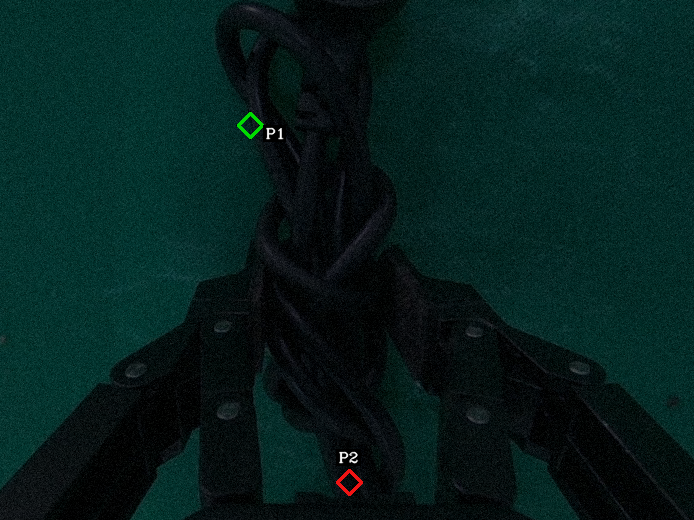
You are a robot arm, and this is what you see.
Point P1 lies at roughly 15.7 centimetres from the camera.
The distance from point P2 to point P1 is 10.9 centimetres.
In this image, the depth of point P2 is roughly 15.6 centimetres.
